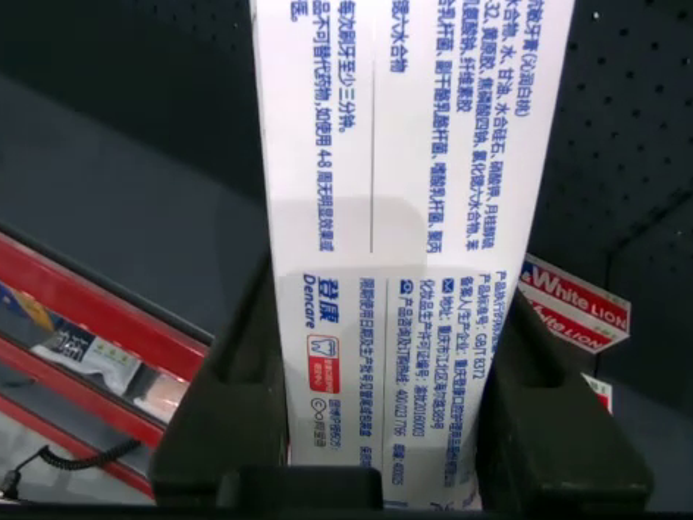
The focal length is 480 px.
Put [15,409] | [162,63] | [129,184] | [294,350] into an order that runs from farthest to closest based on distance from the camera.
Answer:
[15,409] > [162,63] > [129,184] > [294,350]

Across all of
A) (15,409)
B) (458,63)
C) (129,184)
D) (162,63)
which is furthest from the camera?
(15,409)

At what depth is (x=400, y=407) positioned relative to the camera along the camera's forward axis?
88 millimetres

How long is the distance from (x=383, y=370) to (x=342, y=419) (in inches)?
0.56

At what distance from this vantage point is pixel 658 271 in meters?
0.51

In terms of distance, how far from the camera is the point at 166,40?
0.51 m

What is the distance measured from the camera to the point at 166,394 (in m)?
0.69

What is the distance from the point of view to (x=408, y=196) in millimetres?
70

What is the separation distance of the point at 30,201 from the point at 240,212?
0.536ft

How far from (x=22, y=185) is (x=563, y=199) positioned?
49.2cm

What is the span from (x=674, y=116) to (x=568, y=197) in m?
0.11

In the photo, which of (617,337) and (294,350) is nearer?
(294,350)

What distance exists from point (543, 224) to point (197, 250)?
0.36 meters

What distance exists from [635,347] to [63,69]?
1.976 ft

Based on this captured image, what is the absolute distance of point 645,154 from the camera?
1.400 ft

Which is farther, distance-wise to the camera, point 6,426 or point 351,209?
point 6,426

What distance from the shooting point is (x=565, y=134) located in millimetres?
440

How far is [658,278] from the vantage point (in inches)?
20.12

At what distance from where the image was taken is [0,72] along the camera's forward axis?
1.412 feet

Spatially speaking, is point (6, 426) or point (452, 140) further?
point (6, 426)

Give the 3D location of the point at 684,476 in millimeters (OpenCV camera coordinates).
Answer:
(269, 173, 388)

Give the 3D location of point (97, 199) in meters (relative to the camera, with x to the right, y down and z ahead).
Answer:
(-0.204, -0.049, 0.384)

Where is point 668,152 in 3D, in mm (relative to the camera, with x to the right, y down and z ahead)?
(275, -92, 417)
